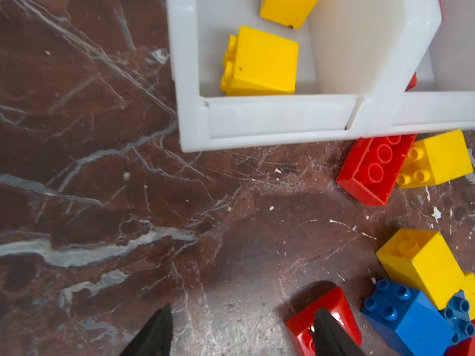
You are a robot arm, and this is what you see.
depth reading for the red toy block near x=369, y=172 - 178 mm
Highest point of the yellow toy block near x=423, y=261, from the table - 31 mm
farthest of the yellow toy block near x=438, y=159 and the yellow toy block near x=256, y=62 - the yellow toy block near x=438, y=159
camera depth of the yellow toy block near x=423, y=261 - 164 mm
